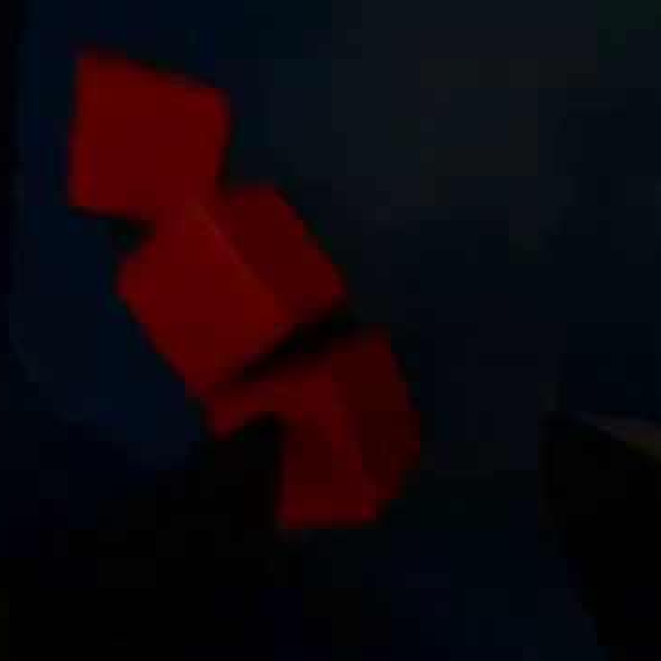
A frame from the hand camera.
**The red block seen at x=151, y=129 sideways from the fingers: how far?**
left 5.2 cm

**How far ahead of your fingertips is the red block seen at x=151, y=129, counting only the way the gripper faces?**
2.4 cm

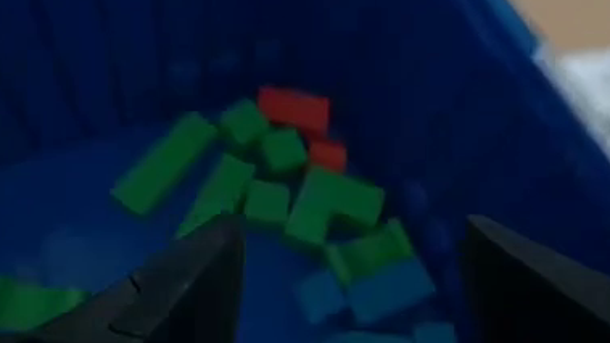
**The green block seen at x=142, y=189 sideways from the fingers: how far?**
left 12.3 cm

**How far ahead of your fingertips is the green block seen at x=142, y=189, counting only the way the gripper faces?**
24.0 cm

